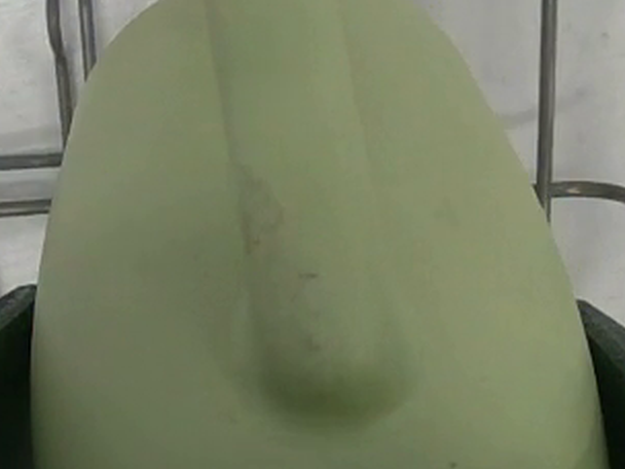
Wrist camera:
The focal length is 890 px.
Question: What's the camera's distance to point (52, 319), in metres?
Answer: roughly 0.105 m

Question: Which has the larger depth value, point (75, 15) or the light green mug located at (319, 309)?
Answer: point (75, 15)

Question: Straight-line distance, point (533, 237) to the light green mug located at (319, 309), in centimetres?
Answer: roughly 3.8 cm

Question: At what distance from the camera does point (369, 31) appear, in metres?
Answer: roughly 0.124 m

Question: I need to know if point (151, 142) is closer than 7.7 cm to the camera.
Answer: no

